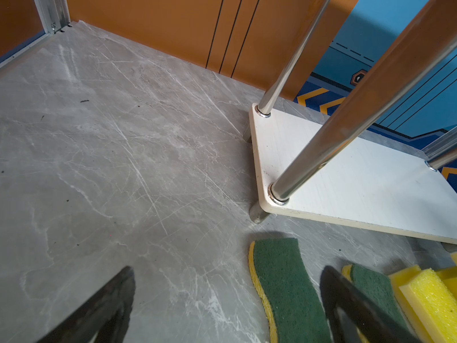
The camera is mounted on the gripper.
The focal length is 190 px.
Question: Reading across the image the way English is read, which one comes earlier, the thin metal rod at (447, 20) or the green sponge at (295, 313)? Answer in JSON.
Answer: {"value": "the green sponge"}

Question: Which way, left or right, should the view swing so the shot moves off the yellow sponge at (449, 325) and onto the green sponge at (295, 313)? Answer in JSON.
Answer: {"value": "left"}

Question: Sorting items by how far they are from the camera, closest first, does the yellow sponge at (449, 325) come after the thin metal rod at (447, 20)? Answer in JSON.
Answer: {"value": "yes"}

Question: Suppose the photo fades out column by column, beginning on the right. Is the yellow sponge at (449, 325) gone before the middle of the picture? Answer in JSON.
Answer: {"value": "yes"}

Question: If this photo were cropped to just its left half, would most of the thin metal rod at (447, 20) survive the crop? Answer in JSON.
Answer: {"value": "no"}

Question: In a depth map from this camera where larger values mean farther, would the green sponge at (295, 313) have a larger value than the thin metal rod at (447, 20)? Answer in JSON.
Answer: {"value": "yes"}

